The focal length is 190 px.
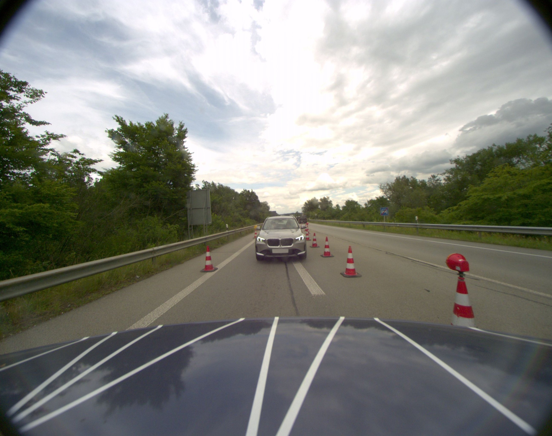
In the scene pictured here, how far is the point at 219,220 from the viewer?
64.9 ft

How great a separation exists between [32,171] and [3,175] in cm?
54

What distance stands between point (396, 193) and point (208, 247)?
4441 cm

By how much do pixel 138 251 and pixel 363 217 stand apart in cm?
2950

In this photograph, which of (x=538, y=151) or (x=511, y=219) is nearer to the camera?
(x=511, y=219)

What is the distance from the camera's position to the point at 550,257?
21.0ft

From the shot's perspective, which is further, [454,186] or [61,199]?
[454,186]

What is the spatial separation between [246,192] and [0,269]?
43.3 meters

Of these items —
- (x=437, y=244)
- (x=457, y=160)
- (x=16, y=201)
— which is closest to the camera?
(x=16, y=201)

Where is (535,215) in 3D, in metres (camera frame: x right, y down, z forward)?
(13.61, -0.26, 10.20)

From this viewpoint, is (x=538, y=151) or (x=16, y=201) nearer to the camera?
(x=16, y=201)

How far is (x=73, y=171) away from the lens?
717 centimetres

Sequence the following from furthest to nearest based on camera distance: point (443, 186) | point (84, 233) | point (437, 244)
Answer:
1. point (443, 186)
2. point (437, 244)
3. point (84, 233)

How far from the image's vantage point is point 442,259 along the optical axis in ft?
22.3

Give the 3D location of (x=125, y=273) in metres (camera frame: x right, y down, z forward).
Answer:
(-4.26, 1.49, 5.46)

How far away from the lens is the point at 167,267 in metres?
7.05

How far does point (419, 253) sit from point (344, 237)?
22.5 feet

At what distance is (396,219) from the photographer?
2347 centimetres

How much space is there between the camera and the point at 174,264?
704 centimetres

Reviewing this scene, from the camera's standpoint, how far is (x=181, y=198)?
42.9 ft

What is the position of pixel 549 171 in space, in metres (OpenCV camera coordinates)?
(16.54, -2.95, 11.79)

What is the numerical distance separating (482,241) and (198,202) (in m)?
16.2

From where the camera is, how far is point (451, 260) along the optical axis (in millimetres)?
6657
